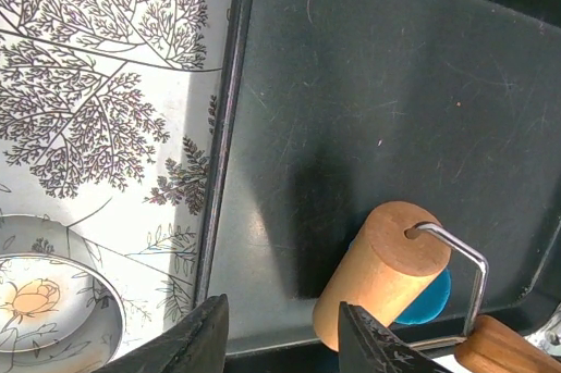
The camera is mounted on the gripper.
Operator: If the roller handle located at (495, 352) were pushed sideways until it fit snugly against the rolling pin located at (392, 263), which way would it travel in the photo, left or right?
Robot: left
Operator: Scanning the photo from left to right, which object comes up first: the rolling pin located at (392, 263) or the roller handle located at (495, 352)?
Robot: the rolling pin
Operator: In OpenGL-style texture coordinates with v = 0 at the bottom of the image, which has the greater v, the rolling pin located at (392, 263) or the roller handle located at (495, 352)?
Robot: the rolling pin
